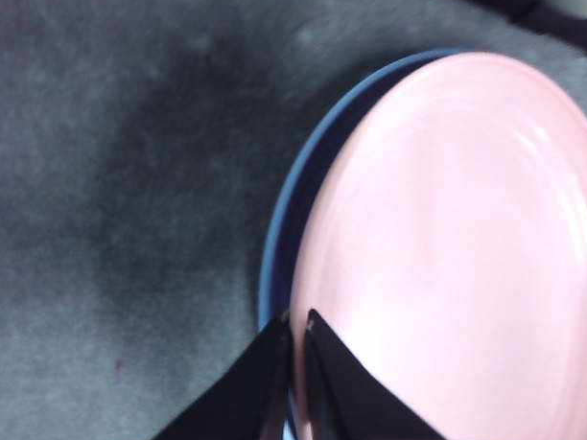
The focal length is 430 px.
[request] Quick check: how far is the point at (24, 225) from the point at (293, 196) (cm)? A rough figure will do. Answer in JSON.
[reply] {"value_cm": 9}
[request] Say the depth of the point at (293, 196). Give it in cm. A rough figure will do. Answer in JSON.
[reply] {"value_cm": 17}
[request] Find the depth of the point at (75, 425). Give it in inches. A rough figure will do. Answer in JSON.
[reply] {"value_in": 5}
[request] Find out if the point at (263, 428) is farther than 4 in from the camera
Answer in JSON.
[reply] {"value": false}
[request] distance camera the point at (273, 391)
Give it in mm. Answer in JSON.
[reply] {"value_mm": 87}
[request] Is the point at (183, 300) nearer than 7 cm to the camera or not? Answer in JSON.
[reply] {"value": false}
